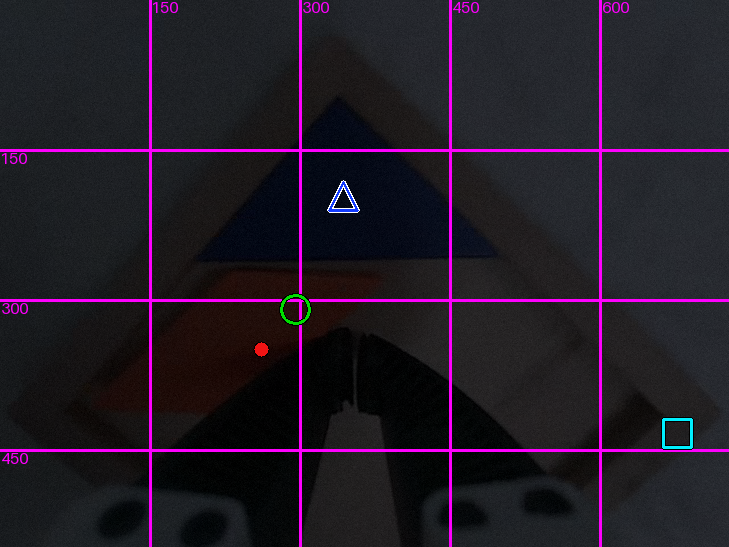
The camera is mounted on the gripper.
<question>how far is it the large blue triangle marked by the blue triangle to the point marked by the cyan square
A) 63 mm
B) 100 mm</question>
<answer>B)</answer>
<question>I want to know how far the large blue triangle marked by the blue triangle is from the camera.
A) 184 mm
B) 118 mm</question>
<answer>B)</answer>
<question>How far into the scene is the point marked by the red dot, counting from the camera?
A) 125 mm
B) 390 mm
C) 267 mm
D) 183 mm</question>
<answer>A)</answer>
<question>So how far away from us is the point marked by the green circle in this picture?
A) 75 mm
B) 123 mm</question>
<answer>B)</answer>
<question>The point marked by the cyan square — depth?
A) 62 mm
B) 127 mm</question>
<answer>B)</answer>
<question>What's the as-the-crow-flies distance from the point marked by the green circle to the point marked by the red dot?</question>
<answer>13 mm.</answer>
